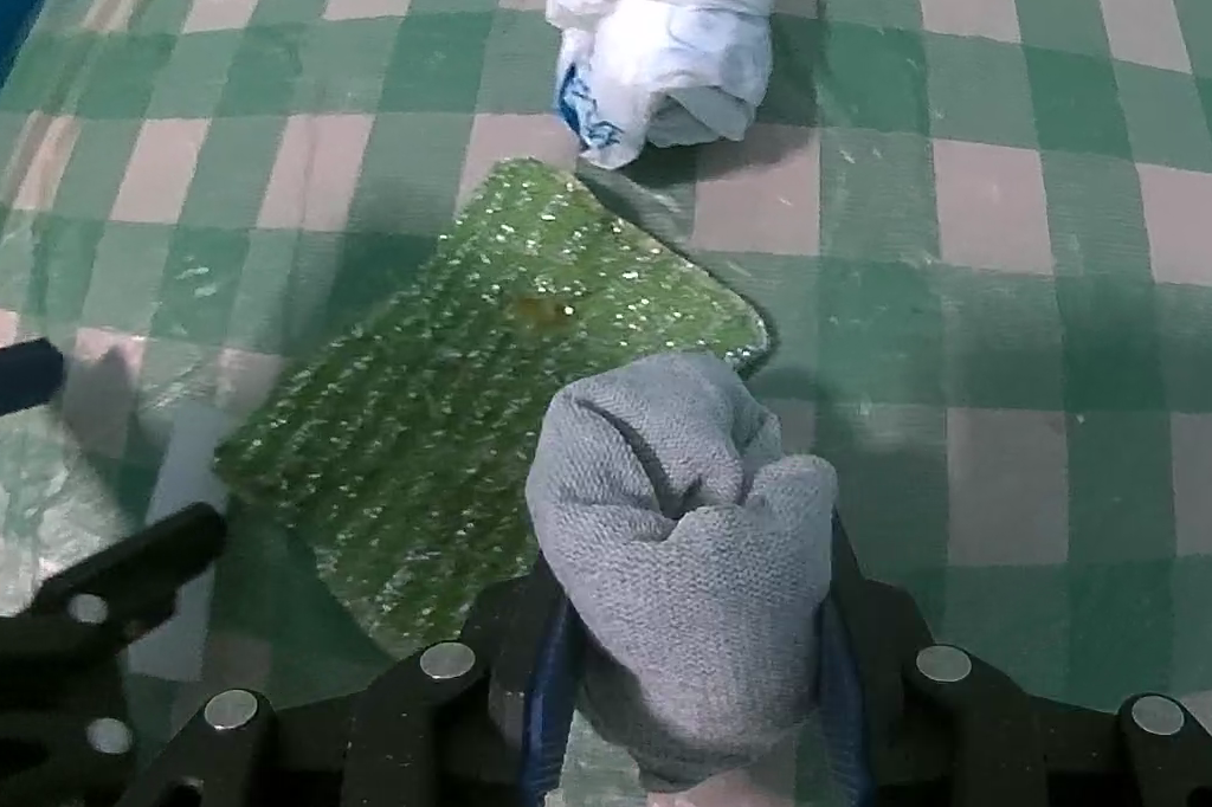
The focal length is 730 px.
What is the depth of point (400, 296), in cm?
15.7
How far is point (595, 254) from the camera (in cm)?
15.8
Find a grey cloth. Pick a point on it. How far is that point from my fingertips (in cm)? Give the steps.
Where the fingertips would meet: pixel (701, 544), depth: about 12.9 cm
Grey cloth: pixel (682, 535), depth: about 8.1 cm
Forward = object depth - fingertip depth = 8.1 - 12.9 = -4.8 cm
Right of the fingertips: about -0.3 cm
Down from the fingertips: about -1.5 cm
Distance = sqrt(forward^2 + right^2 + down^2) = sqrt((-4.8)^2 + (-0.3)^2 + (-1.5)^2) = 5.0 cm
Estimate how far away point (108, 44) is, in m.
0.180
